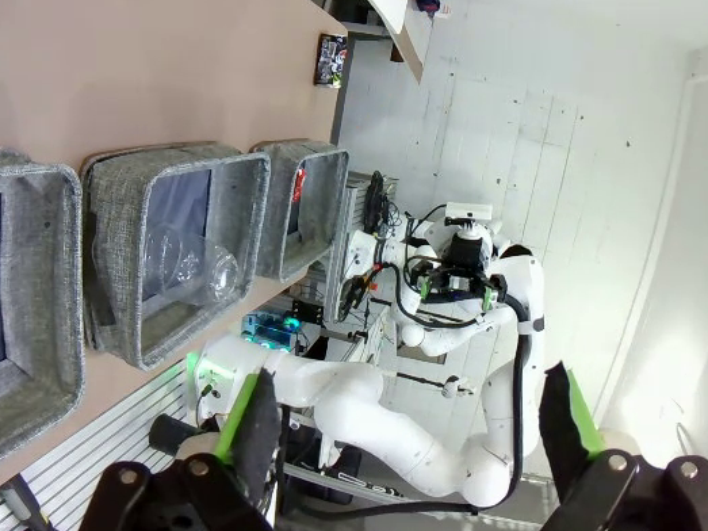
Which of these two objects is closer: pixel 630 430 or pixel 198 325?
pixel 198 325

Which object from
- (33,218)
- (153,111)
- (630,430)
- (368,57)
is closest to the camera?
(33,218)

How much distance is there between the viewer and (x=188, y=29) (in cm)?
52.8

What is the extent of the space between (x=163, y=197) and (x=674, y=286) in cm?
319.3

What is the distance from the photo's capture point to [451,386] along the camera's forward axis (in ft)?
10.968

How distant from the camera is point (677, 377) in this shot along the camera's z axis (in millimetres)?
2456

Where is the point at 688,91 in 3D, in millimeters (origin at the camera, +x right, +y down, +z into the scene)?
(2323, -1209, 2722)

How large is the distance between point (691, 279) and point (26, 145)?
3198 mm

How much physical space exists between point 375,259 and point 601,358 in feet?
7.790

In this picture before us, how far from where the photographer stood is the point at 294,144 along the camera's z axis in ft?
2.859

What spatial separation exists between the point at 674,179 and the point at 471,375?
2170 mm

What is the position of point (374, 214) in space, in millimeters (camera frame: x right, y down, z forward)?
(89, -224, 2166)

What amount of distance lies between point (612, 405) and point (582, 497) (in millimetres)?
4029

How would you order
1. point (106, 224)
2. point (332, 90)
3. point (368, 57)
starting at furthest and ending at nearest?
point (368, 57) → point (332, 90) → point (106, 224)

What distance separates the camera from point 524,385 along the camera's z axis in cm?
84.9

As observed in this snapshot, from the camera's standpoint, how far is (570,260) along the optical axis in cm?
337.6

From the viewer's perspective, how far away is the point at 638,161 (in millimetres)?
3043

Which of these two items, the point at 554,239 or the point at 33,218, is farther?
the point at 554,239

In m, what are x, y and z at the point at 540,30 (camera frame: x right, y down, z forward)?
(1.295, -1.645, 3.003)

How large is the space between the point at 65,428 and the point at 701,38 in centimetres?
354.4

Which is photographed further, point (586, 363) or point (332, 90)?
point (586, 363)

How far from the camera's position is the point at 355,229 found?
2050 millimetres

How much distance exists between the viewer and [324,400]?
950 millimetres
